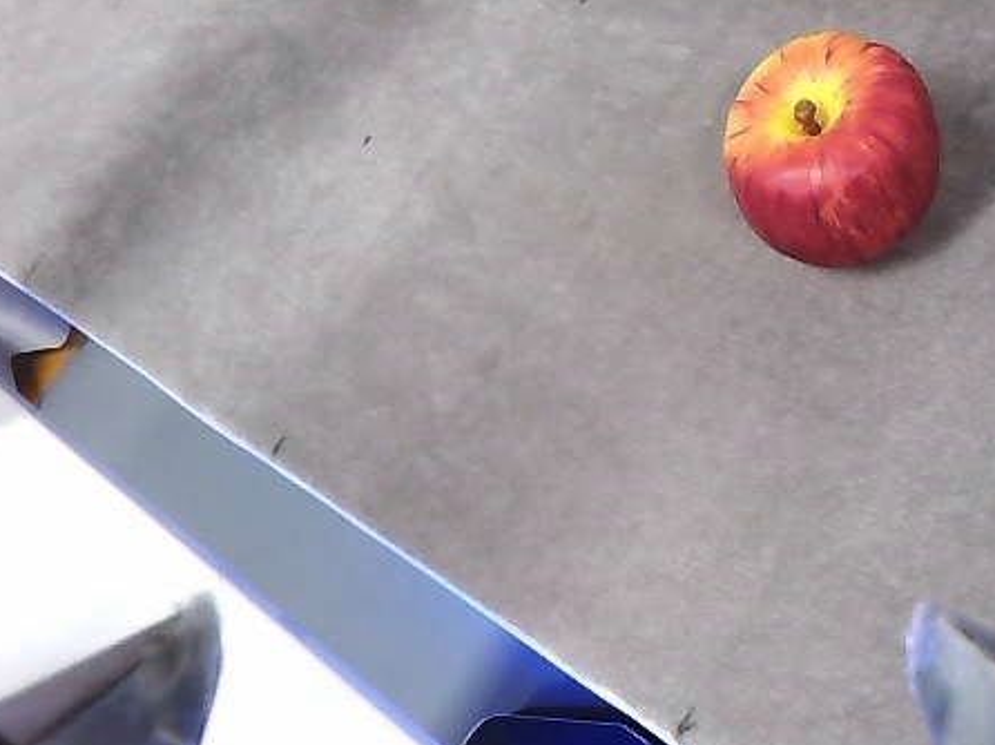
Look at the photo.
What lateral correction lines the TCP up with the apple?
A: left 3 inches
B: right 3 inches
B
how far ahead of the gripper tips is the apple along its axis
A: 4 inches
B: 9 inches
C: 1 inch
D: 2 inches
B
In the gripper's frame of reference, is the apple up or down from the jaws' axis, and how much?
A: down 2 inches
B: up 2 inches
B
